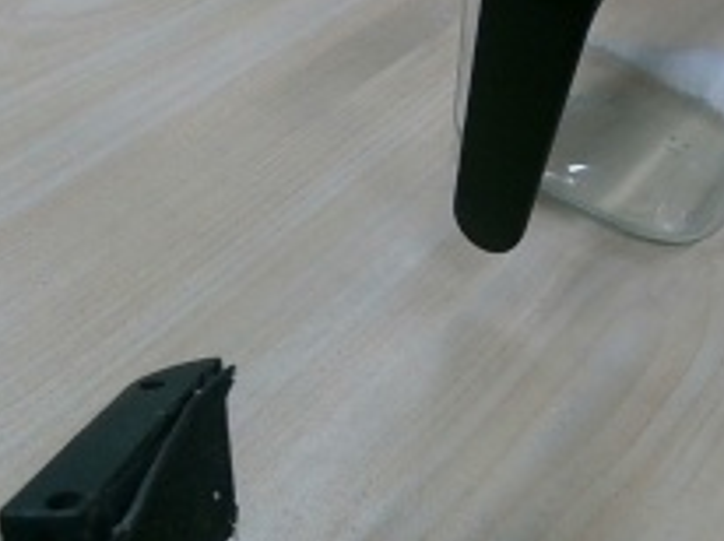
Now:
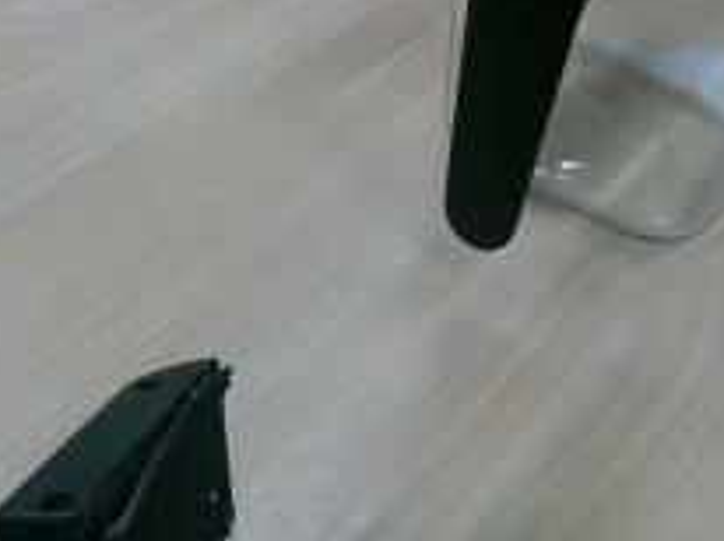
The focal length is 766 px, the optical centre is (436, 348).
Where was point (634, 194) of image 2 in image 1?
[642, 198]
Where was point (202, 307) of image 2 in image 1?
[212, 306]
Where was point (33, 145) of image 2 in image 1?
[46, 145]
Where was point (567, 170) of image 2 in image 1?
[575, 173]
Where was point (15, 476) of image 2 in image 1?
[27, 471]
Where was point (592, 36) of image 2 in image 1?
[601, 40]
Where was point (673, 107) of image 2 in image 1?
[681, 111]
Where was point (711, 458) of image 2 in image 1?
[717, 461]
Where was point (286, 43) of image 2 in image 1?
[297, 45]
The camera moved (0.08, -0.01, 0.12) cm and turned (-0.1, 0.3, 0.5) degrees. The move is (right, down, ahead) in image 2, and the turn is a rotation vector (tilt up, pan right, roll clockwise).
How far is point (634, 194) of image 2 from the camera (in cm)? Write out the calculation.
In image 1: (642, 198)
Lens distortion: small
Without the rotation = (642, 198) rotated by (0.1, -0.3, -0.5) degrees = (636, 195)
Disparity in x = 636 - 634 = 2 px, too small to triangulate
Depth by eye ~ 16.8 cm
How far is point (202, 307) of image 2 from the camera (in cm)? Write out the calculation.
In image 1: (212, 306)
Lens distortion: small
Without the rotation = (212, 306) rotated by (0.1, -0.3, -0.5) degrees = (207, 307)
Disparity in x = 207 - 202 = 5 px, too small to triangulate
Depth by eye ~ 16.3 cm
